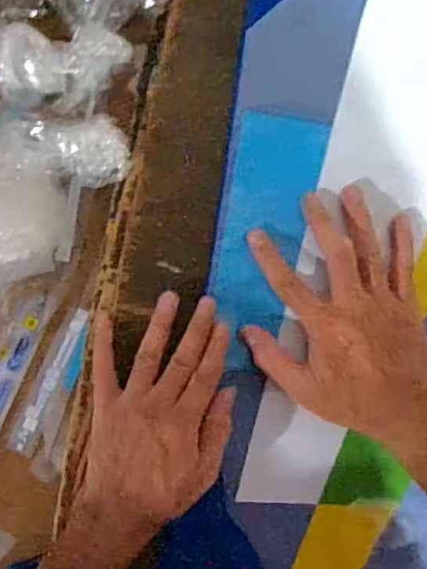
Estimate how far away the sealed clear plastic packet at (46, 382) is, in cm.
52.2
